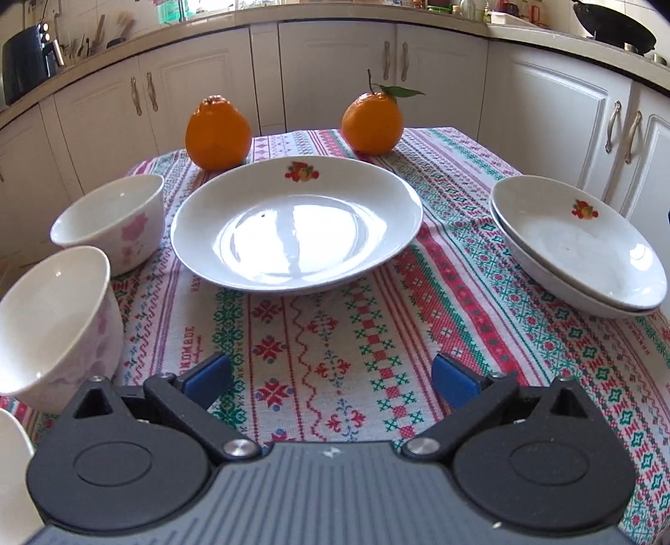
Q: Depth to the surface at 471,42, please. (in centimetres) Number only.
A: 79.0
Q: Is the surface at 166,136 farther from the camera than the surface at 268,280, or is it the other way around?
A: surface at 166,136
Q: Which one's further back, the surface at 439,400 or the surface at 287,105?
A: surface at 287,105
Q: Quick one: depth of the surface at 410,286 in centimetres? Number only.
A: 19.9
